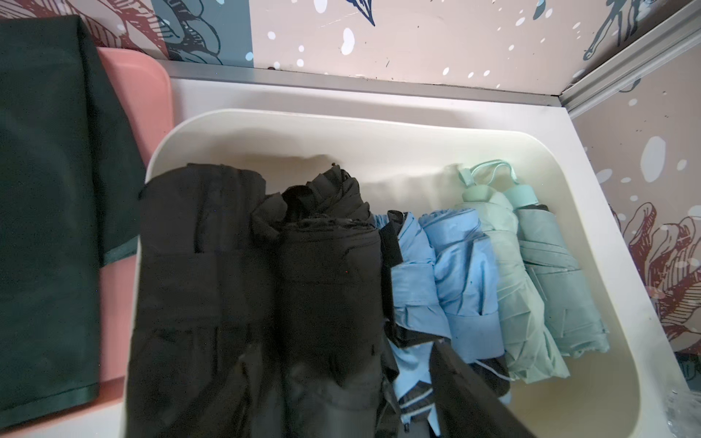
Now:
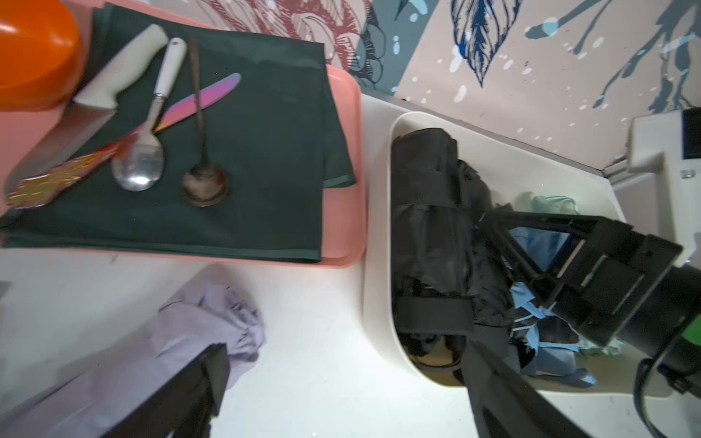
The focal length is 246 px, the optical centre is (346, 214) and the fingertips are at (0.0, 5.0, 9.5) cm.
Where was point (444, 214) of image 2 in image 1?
[199, 339]
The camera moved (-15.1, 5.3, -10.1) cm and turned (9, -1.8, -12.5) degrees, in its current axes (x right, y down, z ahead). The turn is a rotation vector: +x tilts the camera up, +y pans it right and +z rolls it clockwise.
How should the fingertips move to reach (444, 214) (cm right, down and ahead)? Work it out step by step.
Match in image 1: (199, 339)
Lens distortion: small
With the camera's turn undone = (199, 339) rotated by (-9, 1.8, 12.5) degrees = (168, 351)
Disparity in x = 168 - 444 = -276 px
Pixels from centre = 168 - 346 = -178 px
Depth = (focal length × move right - pixels from centre × move ahead) / disparity = (246 × (-15.1) - (-178) × (-10.1)) / (-276) = (-3714.6 - 1797.8) / (-276) = -5512.4 / (-276) = 20.0 cm
Right of the camera = (x - centre x) × depth / focal length = (444 - 346) × 20.0 / 246 = 8.0 cm
Down from the camera = (y - centre y) × depth / focal length = (214 - 214) × 20.0 / 246 = 0.0 cm
Offset = (right, down, depth) - fingertips = (8.0, 0.0, 20.0) - (0.0, 5.0, 9.5) = (8.0, -5.0, 10.5) cm
Would the fingertips close on that exact spot? no
